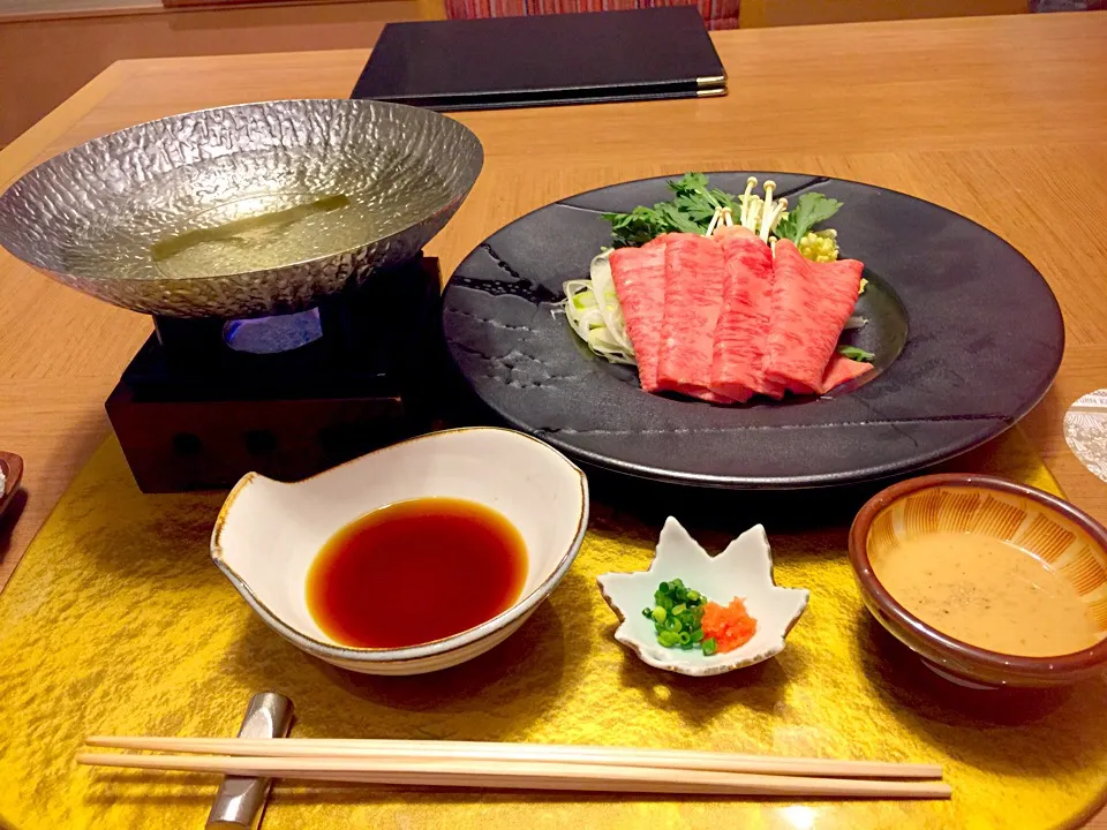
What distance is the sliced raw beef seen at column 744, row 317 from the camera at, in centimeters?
roughly 50.5 cm
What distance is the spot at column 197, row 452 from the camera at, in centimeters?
roughly 47.8 cm
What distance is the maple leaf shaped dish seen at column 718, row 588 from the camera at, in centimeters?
roughly 42.0 cm
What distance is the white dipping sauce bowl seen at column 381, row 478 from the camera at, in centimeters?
roughly 45.8 cm
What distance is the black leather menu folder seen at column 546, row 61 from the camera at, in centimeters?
roughly 84.9 cm
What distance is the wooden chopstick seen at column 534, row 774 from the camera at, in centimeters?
roughly 37.1 cm
